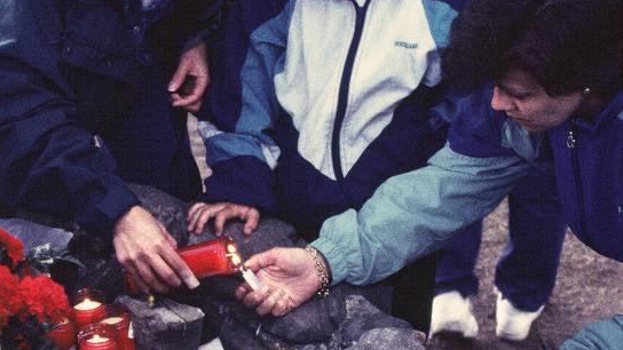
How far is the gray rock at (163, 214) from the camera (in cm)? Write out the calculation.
Endpoints: (130, 184), (187, 243)
Real span ≈ 25.0 cm
Span in the image = sqrt((187 - 130)^2 + (243 - 184)^2) = 82 px
Focal length ≈ 1100 px
Distance = focal length * real span / span in the image = 1100 * 25.0 / 82 = 335.4 cm
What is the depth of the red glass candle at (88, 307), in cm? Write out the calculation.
Endpoints: (83, 288), (83, 330)
Real span ≈ 11.1 cm
Span in the image = 330 - 288 = 42 px
Distance = focal length * real span / span in the image = 1100 * 11.1 / 42 = 290.7 cm
